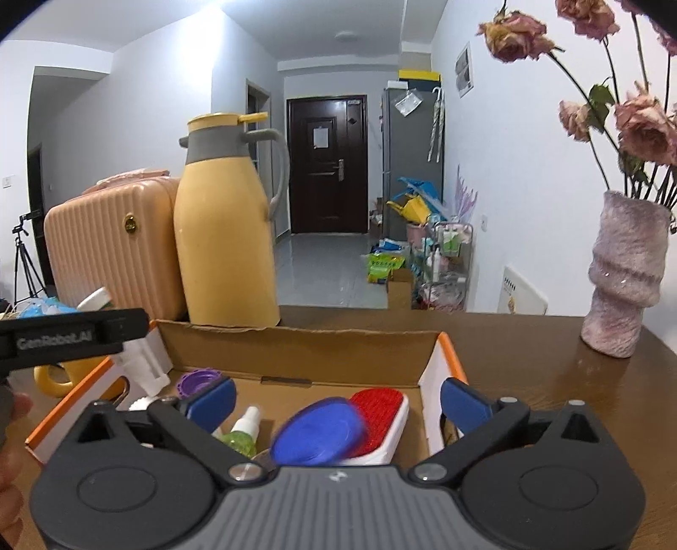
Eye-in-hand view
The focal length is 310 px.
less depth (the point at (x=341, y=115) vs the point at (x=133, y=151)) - the point at (x=133, y=151)
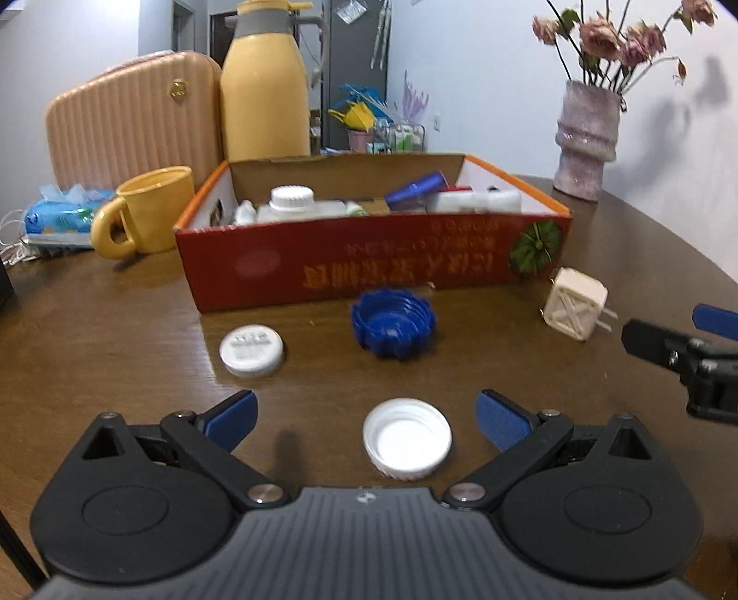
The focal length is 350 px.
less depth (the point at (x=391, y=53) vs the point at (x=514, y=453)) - the point at (x=514, y=453)
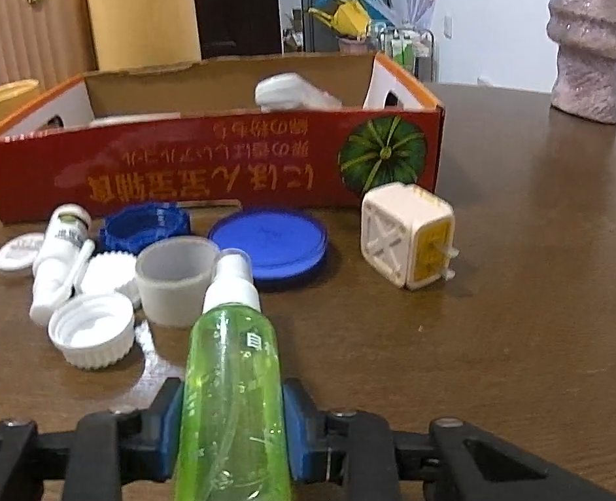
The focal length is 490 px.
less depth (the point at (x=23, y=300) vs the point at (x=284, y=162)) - the point at (x=23, y=300)
